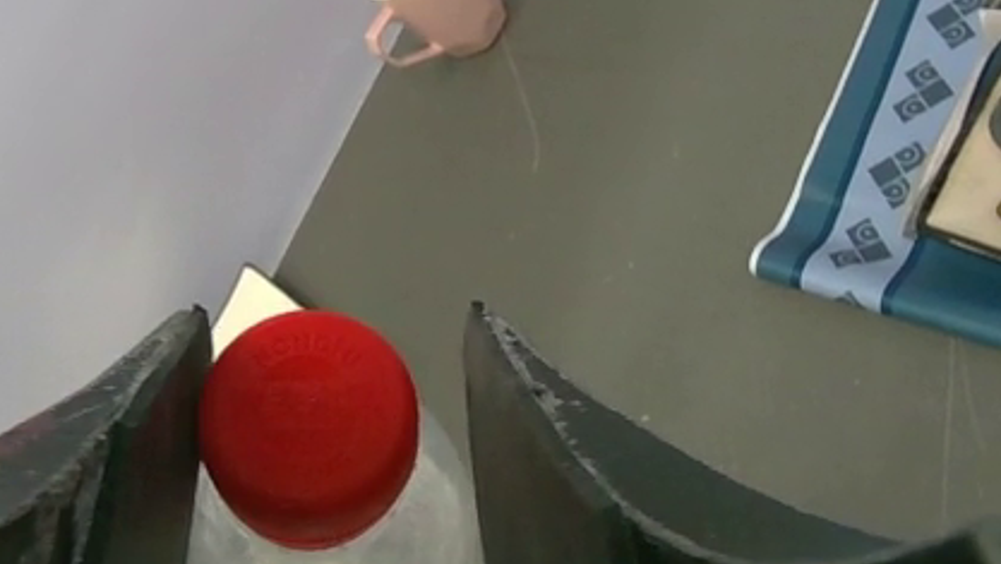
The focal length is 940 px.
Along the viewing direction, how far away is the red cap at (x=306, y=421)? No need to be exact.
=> 13 centimeters
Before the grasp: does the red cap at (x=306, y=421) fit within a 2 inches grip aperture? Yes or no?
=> Yes
